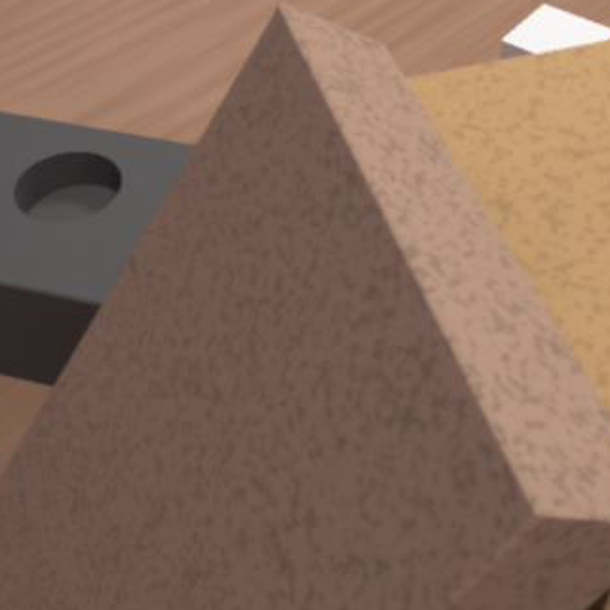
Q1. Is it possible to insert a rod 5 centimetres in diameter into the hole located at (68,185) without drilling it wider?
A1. no

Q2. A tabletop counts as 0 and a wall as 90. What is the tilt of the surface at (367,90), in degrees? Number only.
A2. 33

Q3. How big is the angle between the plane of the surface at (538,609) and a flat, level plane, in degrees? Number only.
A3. 90

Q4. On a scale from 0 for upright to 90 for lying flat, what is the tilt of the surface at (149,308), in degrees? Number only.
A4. 33

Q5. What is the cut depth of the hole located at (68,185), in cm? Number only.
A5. 1

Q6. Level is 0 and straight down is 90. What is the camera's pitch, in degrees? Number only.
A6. 48

